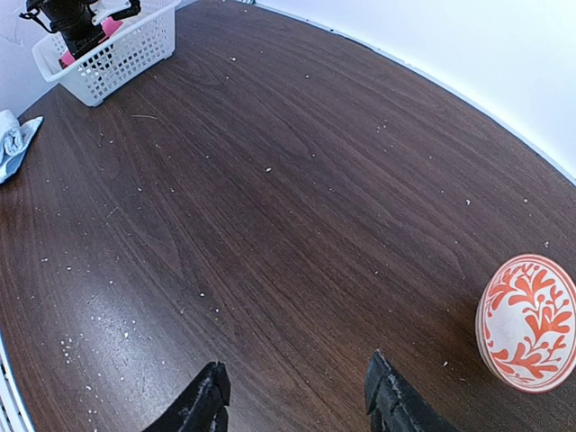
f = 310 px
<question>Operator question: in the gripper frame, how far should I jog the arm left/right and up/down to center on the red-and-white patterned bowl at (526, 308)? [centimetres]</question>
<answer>21.6 centimetres right, then 8.0 centimetres down</answer>
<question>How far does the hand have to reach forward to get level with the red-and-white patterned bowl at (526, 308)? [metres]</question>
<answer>0.102 metres</answer>
